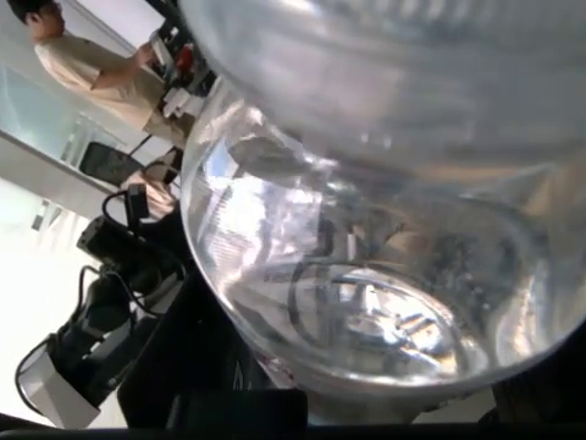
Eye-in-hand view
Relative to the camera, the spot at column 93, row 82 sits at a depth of 84 inches.
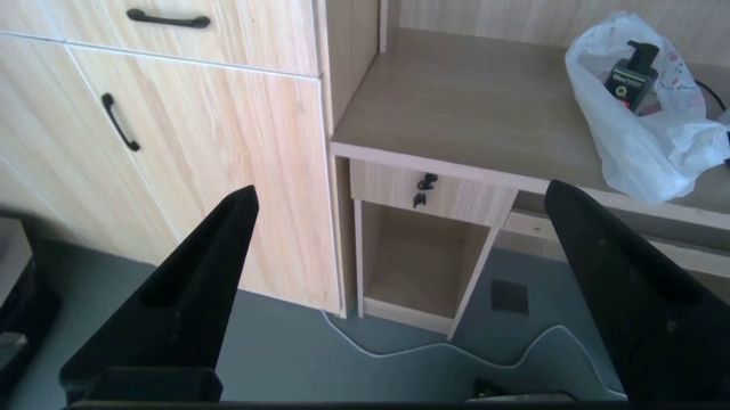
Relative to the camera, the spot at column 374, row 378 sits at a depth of 37 inches.
